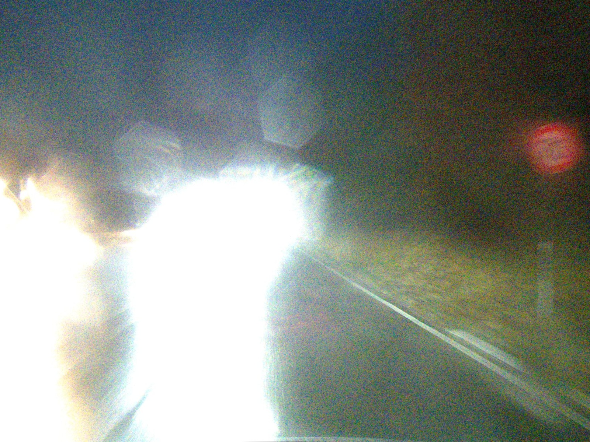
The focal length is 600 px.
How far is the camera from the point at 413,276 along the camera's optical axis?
15.3 meters

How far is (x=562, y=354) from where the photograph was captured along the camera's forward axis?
22.7ft

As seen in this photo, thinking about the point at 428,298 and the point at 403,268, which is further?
the point at 403,268

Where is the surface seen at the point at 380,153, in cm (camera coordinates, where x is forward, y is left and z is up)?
(3320, -477, 360)

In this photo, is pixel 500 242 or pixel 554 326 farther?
pixel 500 242

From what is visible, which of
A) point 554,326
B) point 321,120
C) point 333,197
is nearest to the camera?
point 554,326

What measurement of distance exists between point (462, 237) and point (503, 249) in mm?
3218

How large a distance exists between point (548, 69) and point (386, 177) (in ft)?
58.2

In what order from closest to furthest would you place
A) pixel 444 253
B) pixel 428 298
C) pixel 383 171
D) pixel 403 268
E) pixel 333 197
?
pixel 428 298 → pixel 444 253 → pixel 403 268 → pixel 383 171 → pixel 333 197

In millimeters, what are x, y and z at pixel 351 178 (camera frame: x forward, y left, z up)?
(40957, -3916, 2757)

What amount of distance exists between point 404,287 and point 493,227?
335 centimetres

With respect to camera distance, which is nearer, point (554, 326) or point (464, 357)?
point (464, 357)

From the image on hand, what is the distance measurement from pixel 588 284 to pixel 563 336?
7.22ft

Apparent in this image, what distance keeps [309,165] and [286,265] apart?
4312cm

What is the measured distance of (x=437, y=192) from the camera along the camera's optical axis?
27.4m

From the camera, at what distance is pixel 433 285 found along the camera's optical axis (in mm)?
14035

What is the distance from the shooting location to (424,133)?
818 inches

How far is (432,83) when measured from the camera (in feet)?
67.6

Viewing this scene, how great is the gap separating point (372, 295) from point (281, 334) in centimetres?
524

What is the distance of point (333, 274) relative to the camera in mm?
18400

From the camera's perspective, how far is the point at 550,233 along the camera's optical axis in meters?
12.4

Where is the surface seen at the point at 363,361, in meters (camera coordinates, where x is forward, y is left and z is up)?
(7.04, -0.81, -1.58)

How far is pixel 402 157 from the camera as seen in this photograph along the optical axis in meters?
32.0
